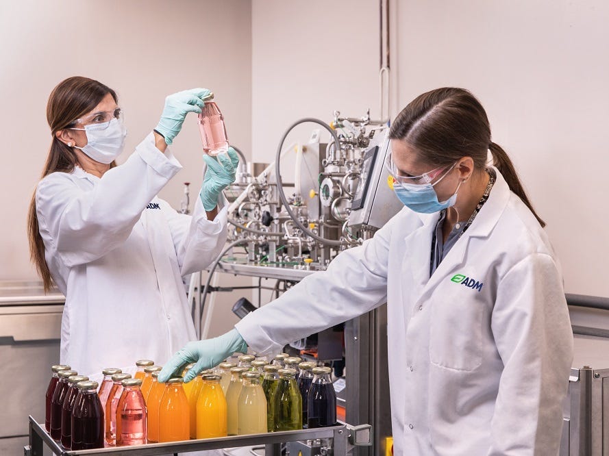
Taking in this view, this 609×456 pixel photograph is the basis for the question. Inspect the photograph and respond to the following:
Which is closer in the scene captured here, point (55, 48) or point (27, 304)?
point (27, 304)

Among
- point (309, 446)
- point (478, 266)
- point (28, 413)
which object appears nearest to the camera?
point (478, 266)

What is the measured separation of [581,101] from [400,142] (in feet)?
4.25

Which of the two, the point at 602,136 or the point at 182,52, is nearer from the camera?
the point at 602,136

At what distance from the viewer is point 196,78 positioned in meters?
4.38

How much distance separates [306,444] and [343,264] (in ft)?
1.42

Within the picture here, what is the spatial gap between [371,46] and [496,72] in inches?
35.9

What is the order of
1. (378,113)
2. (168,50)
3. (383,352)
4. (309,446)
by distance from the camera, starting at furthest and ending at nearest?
1. (168,50)
2. (378,113)
3. (383,352)
4. (309,446)

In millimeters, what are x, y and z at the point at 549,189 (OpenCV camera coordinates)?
(879, -139, 2436)

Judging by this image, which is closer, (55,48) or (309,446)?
(309,446)

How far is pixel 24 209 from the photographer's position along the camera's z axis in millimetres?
3785

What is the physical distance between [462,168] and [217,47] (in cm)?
347

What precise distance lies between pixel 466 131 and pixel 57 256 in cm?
124

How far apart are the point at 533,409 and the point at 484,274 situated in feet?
0.78

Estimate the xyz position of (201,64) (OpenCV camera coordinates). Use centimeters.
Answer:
(-67, -107, 440)

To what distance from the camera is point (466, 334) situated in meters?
1.21

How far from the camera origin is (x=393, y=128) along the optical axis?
4.39 ft

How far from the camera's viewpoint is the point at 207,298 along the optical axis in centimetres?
436

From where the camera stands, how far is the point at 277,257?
9.95ft

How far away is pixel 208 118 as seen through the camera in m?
1.84

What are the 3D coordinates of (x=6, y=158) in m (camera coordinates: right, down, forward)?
(-1.65, -0.38, 3.75)

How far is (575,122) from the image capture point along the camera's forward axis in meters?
2.35

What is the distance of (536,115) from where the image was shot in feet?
8.19
